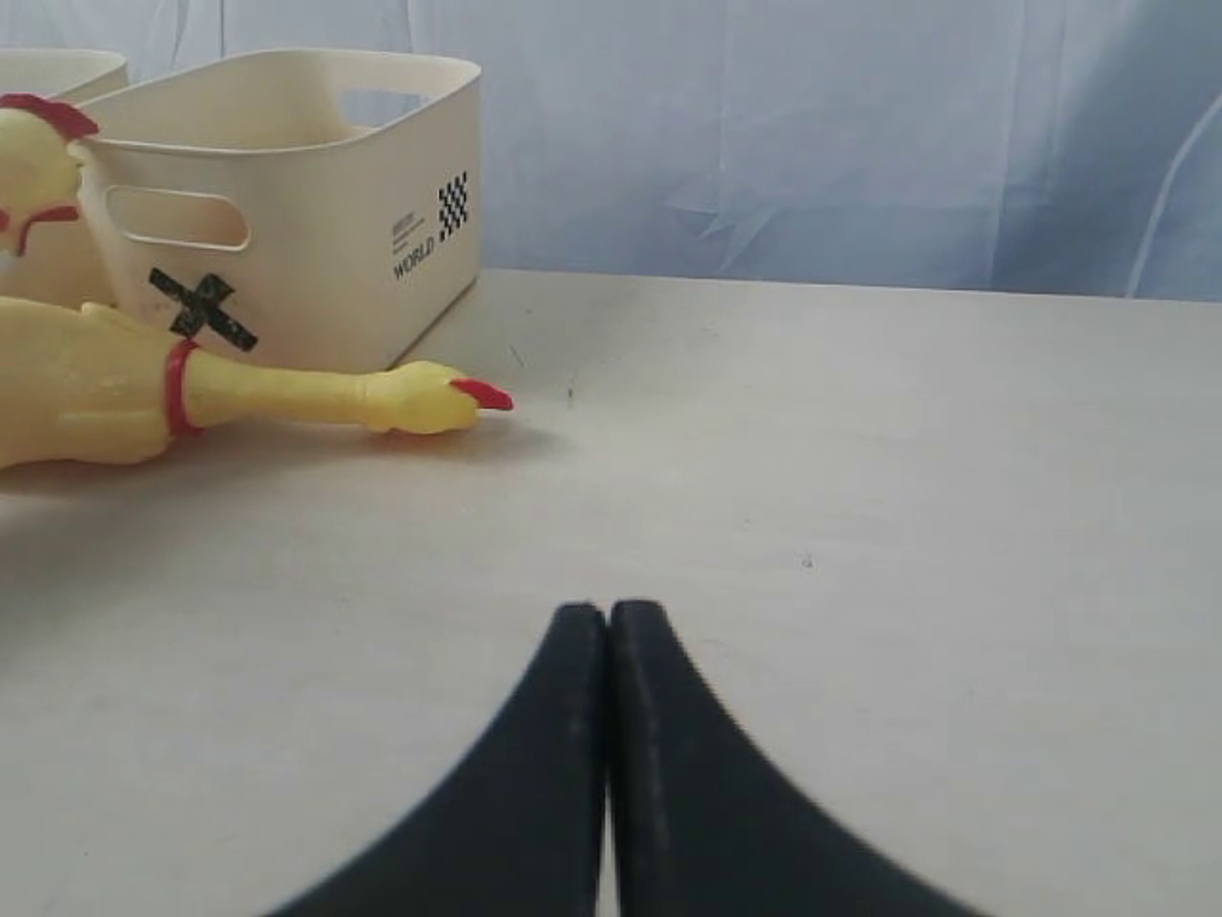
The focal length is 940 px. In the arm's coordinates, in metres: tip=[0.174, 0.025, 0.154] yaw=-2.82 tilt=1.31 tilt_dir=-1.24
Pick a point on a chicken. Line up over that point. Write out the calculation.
Chicken: pixel (100, 386)
Spot straight below the gripper: below the image
Offset right in the image ≈ -0.238 m
Offset up in the image ≈ 0.296 m
Image right, in the arm's axes = (cos(yaw), sin(yaw)) = (cos(-2.82), sin(-2.82)) = (-0.949, -0.316)
Image up, in the arm's axes = (-sin(yaw), cos(yaw)) = (0.316, -0.949)
Move = offset right × image right + offset up × image up = -0.238 × (-0.949, -0.316) + 0.296 × (0.316, -0.949) = (0.319, -0.206) m
Goal = tip + move = (0.174, 0.025) + (0.319, -0.206) = (0.493, -0.181) m
Length of the move = √(0.319² + (-0.206)²) = 0.380 m
Lined up before moving (within 0.02 m)? 0.380 ≥ 0.02, so no
